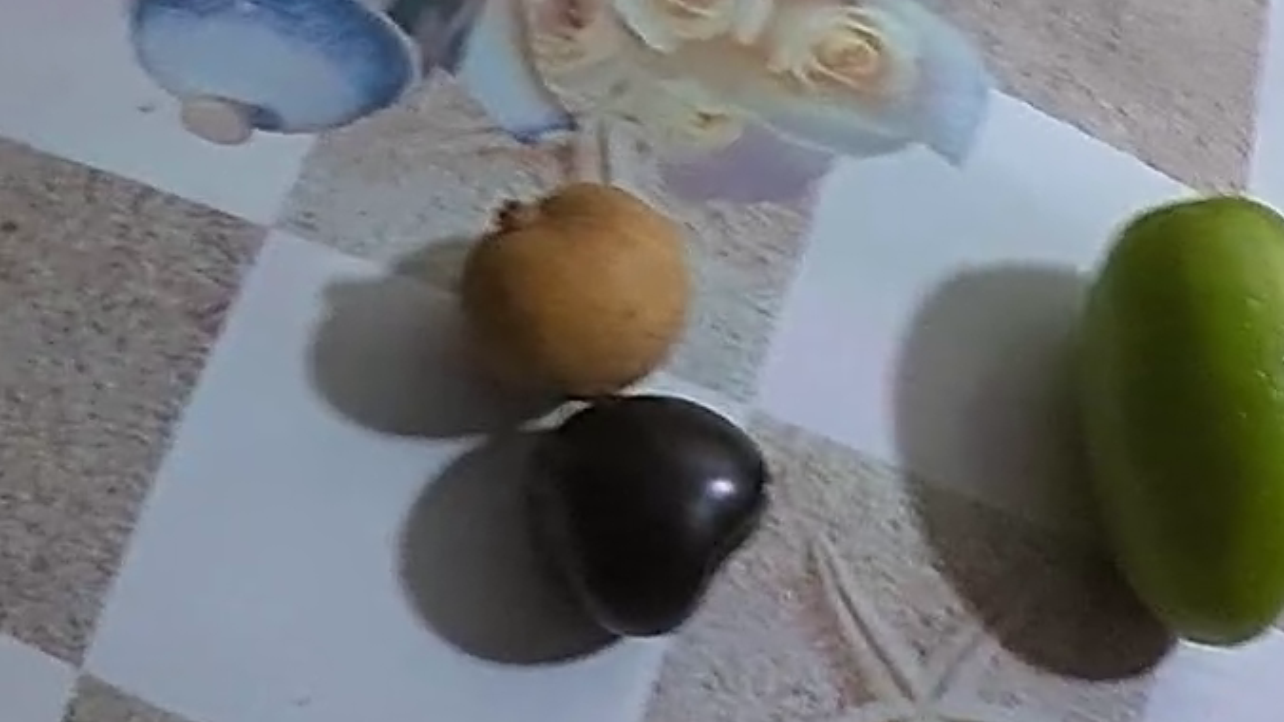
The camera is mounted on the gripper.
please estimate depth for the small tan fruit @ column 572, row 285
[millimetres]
Its depth is about 126 mm.
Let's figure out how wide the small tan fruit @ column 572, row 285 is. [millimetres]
Roughly 26 mm.
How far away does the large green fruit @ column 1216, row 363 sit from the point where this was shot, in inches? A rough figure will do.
Approximately 5 in.
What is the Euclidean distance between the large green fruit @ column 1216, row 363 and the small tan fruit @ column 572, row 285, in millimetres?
My estimate is 75 mm.
